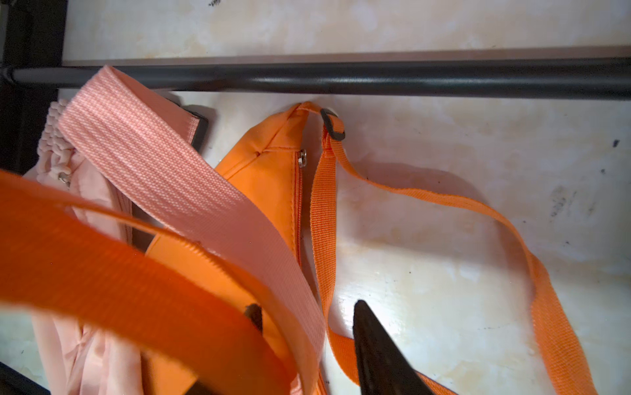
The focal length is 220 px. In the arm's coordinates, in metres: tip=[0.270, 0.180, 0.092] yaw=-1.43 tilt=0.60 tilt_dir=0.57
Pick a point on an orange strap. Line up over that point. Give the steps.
Orange strap: pixel (559, 346)
Going straight down, the gripper lands at: (342, 268)
Gap right in the picture ~ 0.127 m
Gap up in the picture ~ -0.030 m
Picture right, in the arm's axes = (cos(yaw), sin(yaw)) = (cos(-1.43), sin(-1.43)) = (0.140, -0.990)
Picture up, in the arm's axes = (-sin(yaw), cos(yaw)) = (0.990, 0.140)
Move = gap right * picture right + gap up * picture up = 0.127 * (0.140, -0.990) + (-0.030) * (0.990, 0.140) = (-0.012, -0.130) m
Target = tip + move = (0.270, 0.180) + (-0.012, -0.130) = (0.258, 0.050) m
Distance to move = sqrt((-0.012)**2 + (-0.130)**2) = 0.131 m
Already lined up (within 0.02 m)? 0.131 >= 0.02, so no
